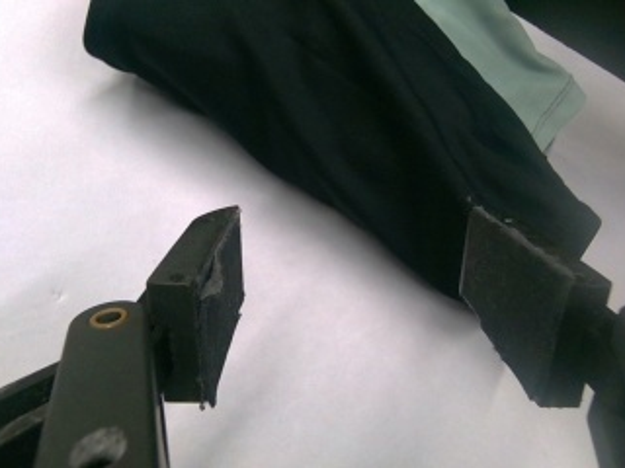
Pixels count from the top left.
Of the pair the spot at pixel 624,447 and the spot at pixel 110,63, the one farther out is the spot at pixel 110,63.
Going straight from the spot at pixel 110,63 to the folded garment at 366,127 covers 5 inches.
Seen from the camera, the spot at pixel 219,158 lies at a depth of 8 inches.
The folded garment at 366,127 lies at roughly 7 inches from the camera.
